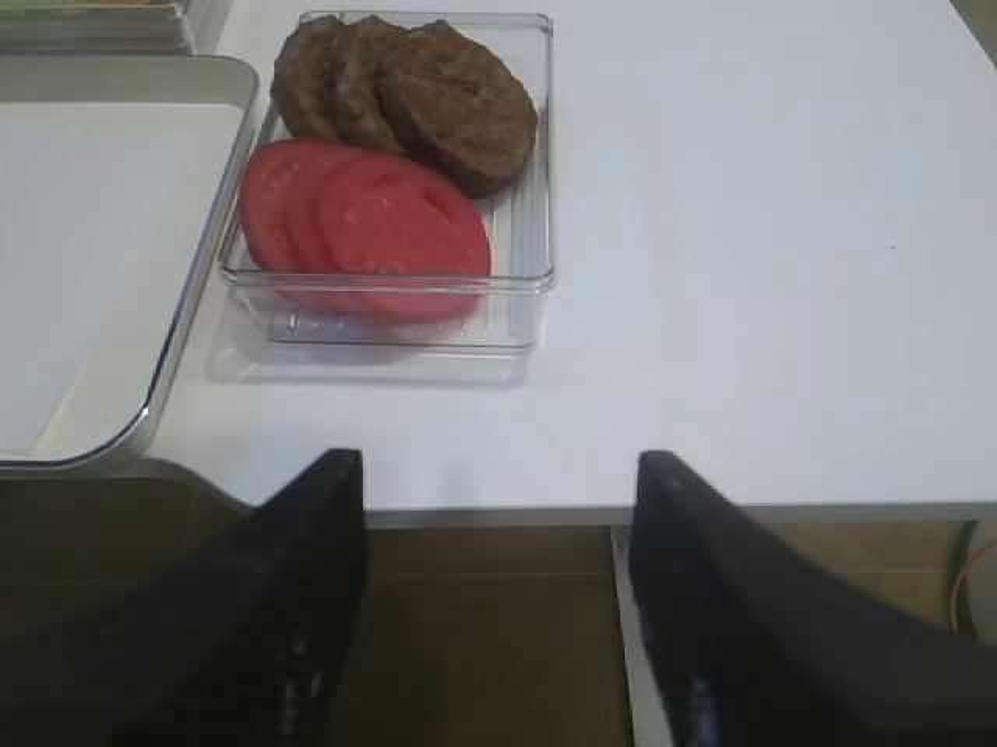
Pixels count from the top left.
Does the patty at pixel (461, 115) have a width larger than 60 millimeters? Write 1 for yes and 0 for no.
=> 1
